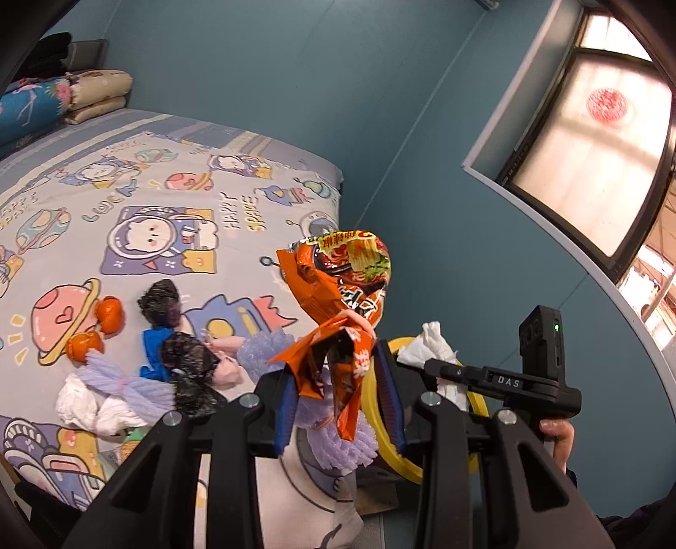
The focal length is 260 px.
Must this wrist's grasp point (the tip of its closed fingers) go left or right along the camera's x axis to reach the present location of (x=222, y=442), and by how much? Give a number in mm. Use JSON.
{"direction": "left", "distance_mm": 35}

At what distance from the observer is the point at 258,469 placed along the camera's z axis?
0.25 metres

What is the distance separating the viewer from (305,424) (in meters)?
0.14

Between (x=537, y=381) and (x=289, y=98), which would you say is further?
(x=289, y=98)

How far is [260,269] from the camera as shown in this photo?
52.3 centimetres

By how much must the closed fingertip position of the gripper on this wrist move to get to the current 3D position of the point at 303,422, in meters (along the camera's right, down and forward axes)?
(-0.022, 0.048, 0.013)

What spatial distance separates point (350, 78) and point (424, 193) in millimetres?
921

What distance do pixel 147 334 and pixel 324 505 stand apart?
1.073 ft

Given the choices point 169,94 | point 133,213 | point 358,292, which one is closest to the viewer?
point 358,292

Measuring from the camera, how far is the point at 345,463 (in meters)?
0.15

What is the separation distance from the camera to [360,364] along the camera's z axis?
0.374ft

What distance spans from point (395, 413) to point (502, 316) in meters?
0.60

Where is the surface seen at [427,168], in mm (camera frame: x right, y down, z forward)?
(433, -576, 1117)

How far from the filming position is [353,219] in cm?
187.1

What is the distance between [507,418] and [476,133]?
1.11m

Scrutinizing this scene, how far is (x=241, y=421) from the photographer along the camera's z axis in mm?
71

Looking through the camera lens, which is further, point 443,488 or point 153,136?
point 153,136

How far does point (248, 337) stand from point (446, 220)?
0.80 metres

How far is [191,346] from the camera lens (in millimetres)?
277

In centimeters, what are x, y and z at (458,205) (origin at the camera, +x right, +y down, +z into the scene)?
(43.0, -29.6, 83.2)

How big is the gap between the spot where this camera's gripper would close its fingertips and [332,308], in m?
0.03

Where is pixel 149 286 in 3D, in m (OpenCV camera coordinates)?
(-0.331, -0.002, 0.368)

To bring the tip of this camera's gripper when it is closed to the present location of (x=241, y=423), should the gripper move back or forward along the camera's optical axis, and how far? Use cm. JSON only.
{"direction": "back", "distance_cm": 6.0}

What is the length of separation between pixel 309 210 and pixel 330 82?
3.591 ft

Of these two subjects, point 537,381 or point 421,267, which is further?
point 421,267

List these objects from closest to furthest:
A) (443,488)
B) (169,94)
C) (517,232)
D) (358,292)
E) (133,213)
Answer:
(443,488) < (358,292) < (133,213) < (517,232) < (169,94)

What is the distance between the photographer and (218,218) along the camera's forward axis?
1.926ft
